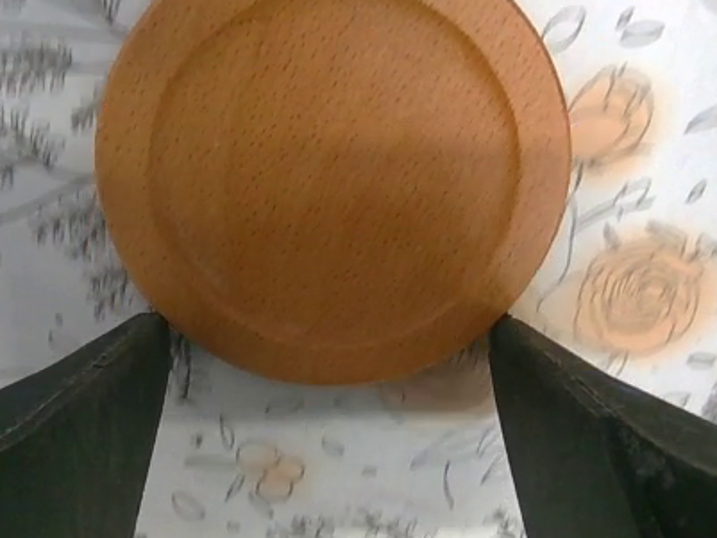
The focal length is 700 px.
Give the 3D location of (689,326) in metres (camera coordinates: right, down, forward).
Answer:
(0.072, 0.012, 0.154)

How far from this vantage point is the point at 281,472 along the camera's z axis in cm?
16.4

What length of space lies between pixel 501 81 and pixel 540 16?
1.5 centimetres

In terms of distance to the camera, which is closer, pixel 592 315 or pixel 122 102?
pixel 122 102

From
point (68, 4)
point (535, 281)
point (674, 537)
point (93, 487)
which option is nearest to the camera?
point (674, 537)

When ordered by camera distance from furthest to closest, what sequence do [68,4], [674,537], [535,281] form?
[535,281] > [68,4] > [674,537]

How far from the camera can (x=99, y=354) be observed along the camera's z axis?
0.115 meters

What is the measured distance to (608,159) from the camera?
14.0 cm

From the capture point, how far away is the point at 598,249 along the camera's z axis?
0.147 meters

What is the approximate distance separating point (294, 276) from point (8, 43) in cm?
7.0

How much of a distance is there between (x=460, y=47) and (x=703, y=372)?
0.092m

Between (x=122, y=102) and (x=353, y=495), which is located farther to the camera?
(x=353, y=495)

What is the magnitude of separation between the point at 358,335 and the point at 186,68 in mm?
62

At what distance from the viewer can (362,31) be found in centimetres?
12.4

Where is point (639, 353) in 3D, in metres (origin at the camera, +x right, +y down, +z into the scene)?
(0.061, 0.018, 0.156)

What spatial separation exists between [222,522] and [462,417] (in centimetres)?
6.3

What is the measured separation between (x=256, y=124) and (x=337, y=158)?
0.016 m

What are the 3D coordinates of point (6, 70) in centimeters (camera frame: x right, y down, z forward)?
(-6.7, -3.8, 12.9)

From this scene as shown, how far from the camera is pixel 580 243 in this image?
0.146 meters

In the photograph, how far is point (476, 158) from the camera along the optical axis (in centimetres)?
13.3

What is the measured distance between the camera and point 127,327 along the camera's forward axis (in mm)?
132

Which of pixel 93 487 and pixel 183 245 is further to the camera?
pixel 183 245

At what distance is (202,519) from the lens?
168 mm
